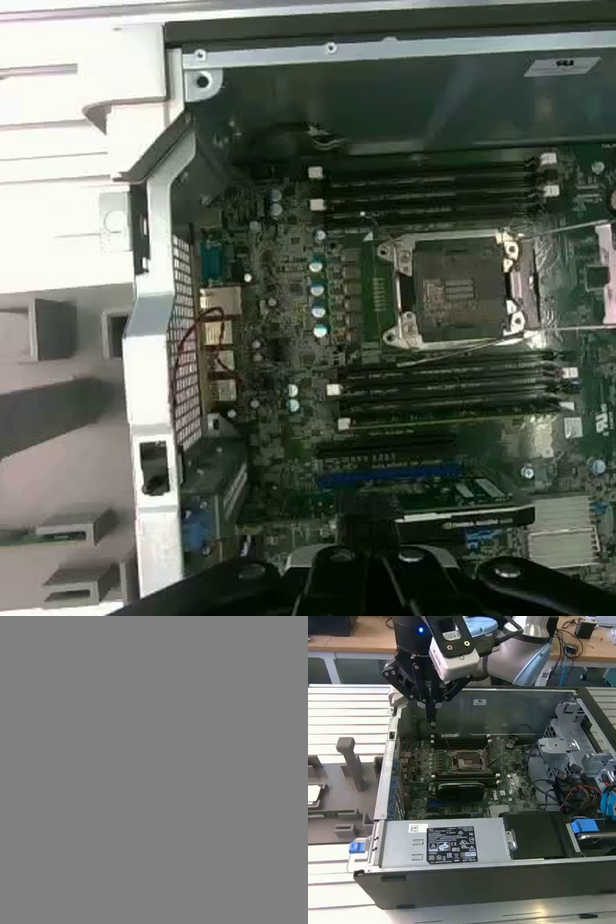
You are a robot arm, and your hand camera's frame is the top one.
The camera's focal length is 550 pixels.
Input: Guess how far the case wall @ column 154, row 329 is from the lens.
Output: ~21.0cm
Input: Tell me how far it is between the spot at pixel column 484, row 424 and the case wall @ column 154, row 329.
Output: ~23.4cm
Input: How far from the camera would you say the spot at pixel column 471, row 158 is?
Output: ~35.9cm
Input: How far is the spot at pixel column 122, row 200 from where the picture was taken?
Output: ~22.6cm
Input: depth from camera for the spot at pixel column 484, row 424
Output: ~35.3cm
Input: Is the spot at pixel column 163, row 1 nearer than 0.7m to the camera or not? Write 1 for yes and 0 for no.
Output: 1
